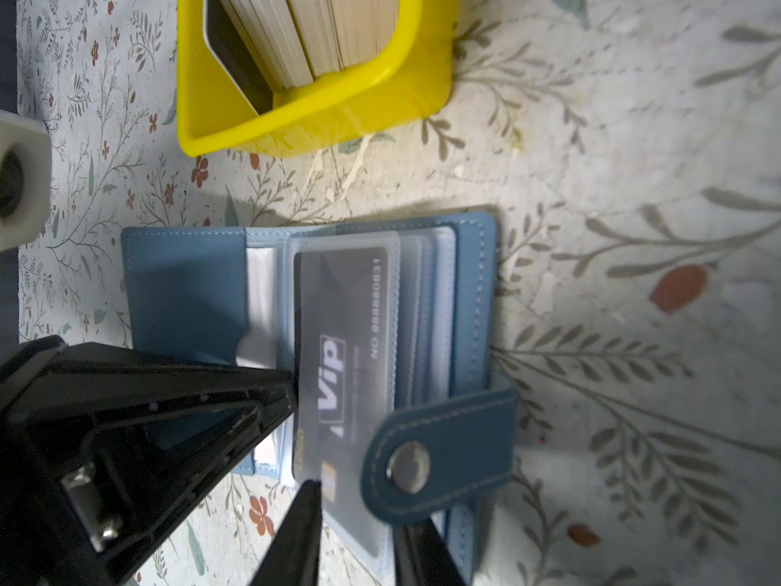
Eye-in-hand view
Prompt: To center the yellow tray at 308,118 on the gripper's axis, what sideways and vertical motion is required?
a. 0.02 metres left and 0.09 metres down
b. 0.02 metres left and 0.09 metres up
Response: b.

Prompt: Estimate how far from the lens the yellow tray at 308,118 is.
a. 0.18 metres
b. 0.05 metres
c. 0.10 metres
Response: c.

